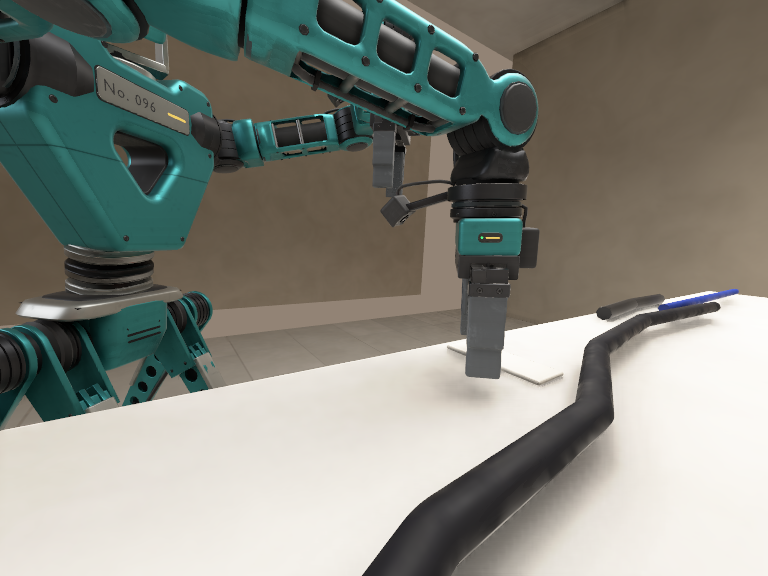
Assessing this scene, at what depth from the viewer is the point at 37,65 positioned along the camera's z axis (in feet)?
1.168

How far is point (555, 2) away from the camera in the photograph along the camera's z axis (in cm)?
304.0

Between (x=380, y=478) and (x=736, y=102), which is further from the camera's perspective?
(x=736, y=102)

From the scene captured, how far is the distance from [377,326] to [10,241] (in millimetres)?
3308

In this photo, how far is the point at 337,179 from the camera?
4.357 metres

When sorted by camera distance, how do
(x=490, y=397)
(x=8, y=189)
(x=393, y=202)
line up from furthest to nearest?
1. (x=8, y=189)
2. (x=393, y=202)
3. (x=490, y=397)

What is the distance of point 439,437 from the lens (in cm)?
21.6

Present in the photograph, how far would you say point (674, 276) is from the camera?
9.071 ft

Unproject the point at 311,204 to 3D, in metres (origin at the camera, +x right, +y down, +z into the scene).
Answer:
(-0.949, -1.093, 4.207)

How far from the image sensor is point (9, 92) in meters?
0.360

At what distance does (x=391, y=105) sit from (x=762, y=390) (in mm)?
448

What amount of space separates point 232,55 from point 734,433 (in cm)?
44.5

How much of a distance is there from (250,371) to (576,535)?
7.400 ft

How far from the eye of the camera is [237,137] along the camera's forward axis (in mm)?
699

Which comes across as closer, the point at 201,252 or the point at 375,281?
the point at 201,252

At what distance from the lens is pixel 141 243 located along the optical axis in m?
0.502

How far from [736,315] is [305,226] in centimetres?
402.8

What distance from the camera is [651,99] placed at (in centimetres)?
283.9

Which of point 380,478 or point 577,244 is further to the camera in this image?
point 577,244

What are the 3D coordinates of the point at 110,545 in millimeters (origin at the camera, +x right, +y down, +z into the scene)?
(-113, 106, 132)

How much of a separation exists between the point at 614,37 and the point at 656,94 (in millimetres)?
749

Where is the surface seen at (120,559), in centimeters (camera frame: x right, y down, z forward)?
(-10.4, 10.7, 12.7)

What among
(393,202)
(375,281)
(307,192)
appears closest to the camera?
(393,202)
